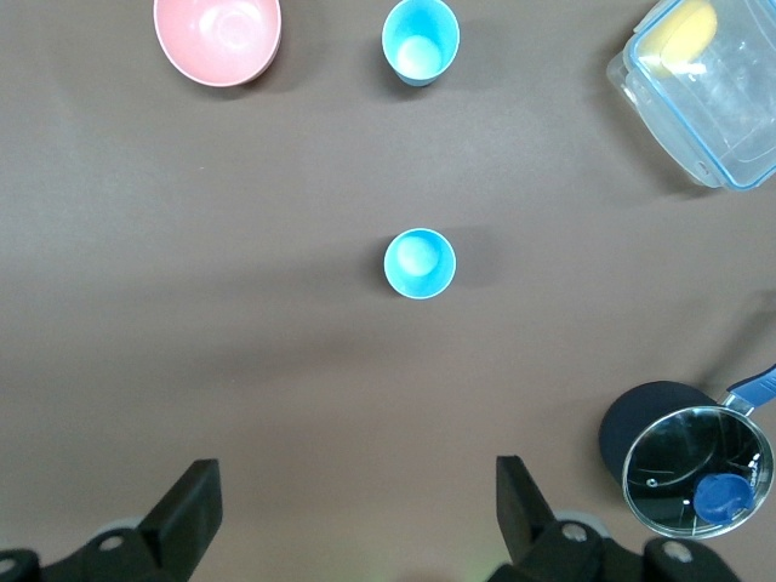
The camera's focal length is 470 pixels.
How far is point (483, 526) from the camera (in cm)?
66.0
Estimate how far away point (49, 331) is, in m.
0.624
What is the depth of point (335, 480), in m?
0.653
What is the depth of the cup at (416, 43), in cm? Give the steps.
Actual size ≈ 8.2 cm
Edges: (382, 43), (458, 43)
Size in pixels = 458 - 382 = 76 px
Distance = focal length · actual size / size in pixels = 470 · 8.2 / 76 = 50.7 cm
